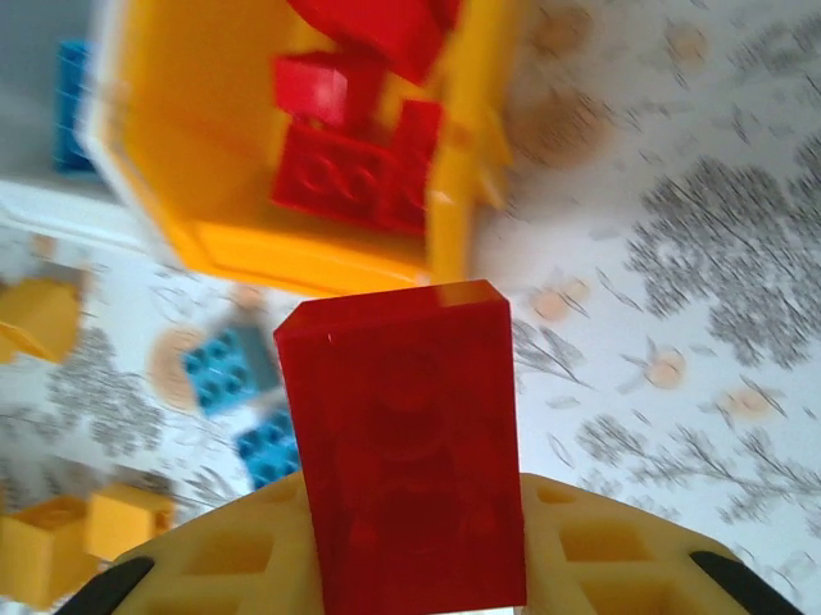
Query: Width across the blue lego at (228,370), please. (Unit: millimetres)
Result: 35 millimetres
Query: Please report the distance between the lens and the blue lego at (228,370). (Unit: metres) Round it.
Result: 0.22 metres
